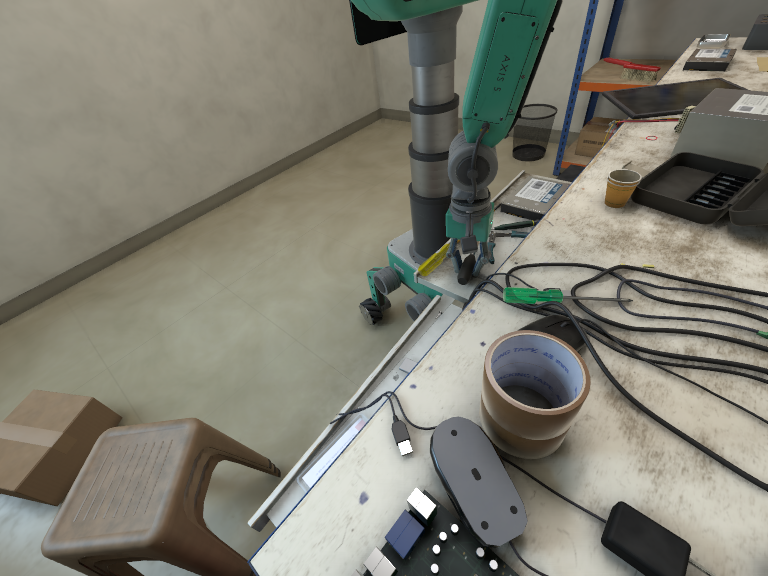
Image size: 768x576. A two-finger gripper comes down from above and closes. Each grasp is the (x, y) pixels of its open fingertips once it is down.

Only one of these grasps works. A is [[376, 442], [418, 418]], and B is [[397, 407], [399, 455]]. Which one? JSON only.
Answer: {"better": "A", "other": "too_narrow"}

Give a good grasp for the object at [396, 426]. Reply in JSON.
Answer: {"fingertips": [[382, 439], [416, 425]]}

